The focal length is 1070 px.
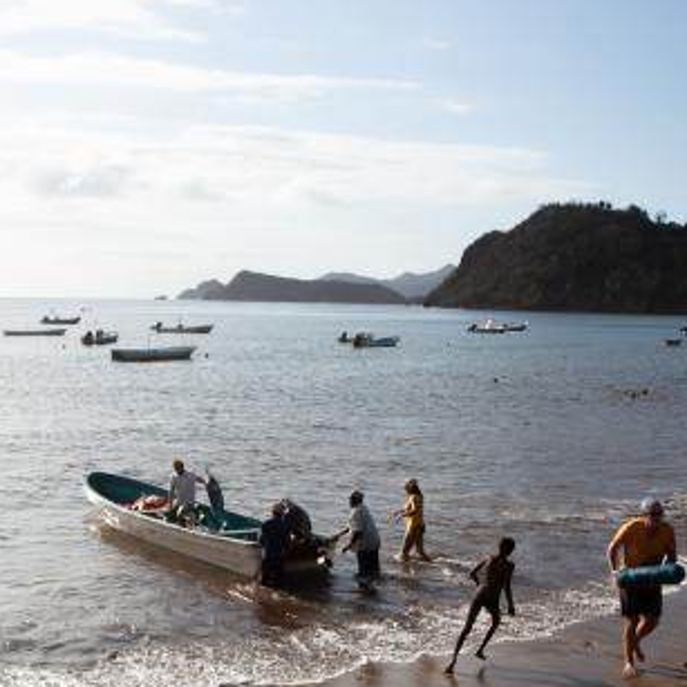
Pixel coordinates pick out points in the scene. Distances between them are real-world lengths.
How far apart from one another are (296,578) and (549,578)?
444 cm

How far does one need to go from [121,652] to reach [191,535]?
5.06m

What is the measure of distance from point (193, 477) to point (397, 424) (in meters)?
24.6

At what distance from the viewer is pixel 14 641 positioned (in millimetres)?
13342

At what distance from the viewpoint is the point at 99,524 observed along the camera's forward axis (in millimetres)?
21453

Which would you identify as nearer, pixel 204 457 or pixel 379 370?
pixel 204 457

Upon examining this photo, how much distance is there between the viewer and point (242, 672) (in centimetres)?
1234

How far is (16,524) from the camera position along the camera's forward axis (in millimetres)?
21698

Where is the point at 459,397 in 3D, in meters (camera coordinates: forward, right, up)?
(57.67, 6.05, -2.95)

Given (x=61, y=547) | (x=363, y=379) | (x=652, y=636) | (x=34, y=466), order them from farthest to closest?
(x=363, y=379) > (x=34, y=466) > (x=61, y=547) > (x=652, y=636)

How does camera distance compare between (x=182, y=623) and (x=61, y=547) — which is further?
(x=61, y=547)

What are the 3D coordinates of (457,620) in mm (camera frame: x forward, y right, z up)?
(14929, 1603, -3905)

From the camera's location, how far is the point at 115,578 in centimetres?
1722

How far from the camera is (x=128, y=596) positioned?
16040 mm

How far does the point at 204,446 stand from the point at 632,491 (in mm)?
14973

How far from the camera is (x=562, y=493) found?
27.3 m

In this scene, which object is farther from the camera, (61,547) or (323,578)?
(61,547)

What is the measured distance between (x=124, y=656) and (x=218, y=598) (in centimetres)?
343

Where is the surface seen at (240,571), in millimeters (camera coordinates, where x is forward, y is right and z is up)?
(17120, -1672, -3736)

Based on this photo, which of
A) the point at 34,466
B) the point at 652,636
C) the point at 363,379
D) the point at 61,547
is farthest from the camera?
the point at 363,379

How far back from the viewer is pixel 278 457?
34135 millimetres

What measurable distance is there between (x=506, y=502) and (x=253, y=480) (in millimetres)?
7387

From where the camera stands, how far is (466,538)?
21391 millimetres
